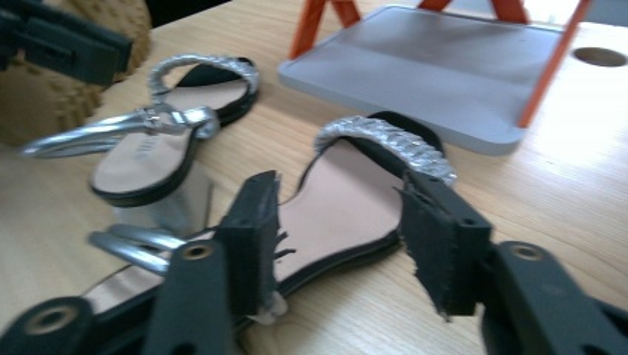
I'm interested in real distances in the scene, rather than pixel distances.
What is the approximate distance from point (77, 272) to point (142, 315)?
0.172m

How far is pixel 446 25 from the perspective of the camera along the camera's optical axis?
1.339 feet

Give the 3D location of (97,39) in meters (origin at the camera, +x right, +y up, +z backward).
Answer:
(-0.131, 0.083, -0.193)

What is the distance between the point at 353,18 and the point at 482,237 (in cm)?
40.5

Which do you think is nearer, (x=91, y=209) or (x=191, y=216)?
(x=191, y=216)

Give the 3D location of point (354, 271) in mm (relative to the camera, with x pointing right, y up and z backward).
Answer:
(23, -53, -181)

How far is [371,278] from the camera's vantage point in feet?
0.582

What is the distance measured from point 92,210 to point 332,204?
17.2 cm

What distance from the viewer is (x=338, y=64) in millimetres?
349

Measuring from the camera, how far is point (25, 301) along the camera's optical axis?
181 millimetres

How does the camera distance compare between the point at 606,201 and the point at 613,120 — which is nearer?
the point at 606,201

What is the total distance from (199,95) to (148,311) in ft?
0.905

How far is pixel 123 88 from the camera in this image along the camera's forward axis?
36.2 centimetres

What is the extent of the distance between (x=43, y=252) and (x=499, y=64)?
41.5cm

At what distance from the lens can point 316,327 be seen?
0.160 metres

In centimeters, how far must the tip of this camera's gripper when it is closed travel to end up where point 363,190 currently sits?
9.4

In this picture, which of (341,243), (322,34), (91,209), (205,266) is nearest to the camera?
(205,266)

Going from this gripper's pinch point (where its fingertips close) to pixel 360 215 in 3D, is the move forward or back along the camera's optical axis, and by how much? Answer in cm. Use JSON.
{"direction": "forward", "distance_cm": 7.5}

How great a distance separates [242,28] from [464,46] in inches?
12.01

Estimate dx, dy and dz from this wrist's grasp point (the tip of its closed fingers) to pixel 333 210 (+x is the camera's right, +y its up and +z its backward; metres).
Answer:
(0.003, -0.013, -0.077)

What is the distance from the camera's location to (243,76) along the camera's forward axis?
0.305 meters

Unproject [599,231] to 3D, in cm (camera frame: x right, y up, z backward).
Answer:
(16.9, -3.2, -18.9)

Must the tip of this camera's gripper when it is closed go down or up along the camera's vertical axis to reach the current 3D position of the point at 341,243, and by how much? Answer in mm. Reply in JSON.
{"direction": "down", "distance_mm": 28}

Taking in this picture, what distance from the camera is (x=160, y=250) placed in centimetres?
12.3

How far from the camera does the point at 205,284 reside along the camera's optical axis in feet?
0.192

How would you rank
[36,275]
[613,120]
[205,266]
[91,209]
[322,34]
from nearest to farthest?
1. [205,266]
2. [36,275]
3. [91,209]
4. [613,120]
5. [322,34]

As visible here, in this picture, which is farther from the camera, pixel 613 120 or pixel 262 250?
pixel 613 120
